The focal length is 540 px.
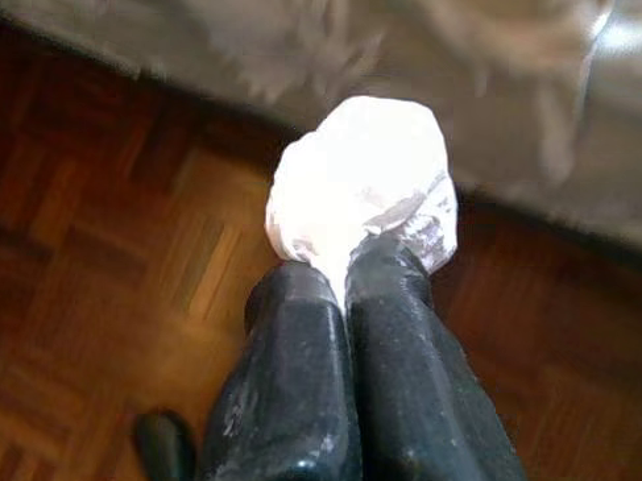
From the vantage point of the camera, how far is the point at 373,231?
9.9 cm

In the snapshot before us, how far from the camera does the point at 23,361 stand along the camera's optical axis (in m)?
0.763

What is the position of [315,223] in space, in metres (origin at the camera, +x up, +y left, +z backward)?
(0.003, 0.001, -0.095)

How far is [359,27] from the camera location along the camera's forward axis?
28.3cm

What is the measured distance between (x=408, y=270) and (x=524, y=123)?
0.244 metres

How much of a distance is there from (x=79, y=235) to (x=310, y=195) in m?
0.754

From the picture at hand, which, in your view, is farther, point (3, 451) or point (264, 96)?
point (3, 451)

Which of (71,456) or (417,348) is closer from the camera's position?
(417,348)

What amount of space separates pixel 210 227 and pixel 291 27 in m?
0.427

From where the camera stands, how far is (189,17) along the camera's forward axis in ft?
1.133

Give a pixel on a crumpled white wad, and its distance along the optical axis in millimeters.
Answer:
(360, 181), 101 millimeters

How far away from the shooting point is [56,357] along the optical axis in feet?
2.455

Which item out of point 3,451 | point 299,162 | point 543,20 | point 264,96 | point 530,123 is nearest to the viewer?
point 299,162

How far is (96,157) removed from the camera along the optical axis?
772mm

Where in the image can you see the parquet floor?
[75, 311]

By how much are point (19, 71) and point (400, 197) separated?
0.888m

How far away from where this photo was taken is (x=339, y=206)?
0.097m

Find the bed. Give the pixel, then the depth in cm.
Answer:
(433, 36), 26.7 cm

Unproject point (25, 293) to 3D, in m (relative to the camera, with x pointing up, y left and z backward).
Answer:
(-0.079, 0.439, -0.782)

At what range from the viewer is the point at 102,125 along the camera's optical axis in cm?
77.6
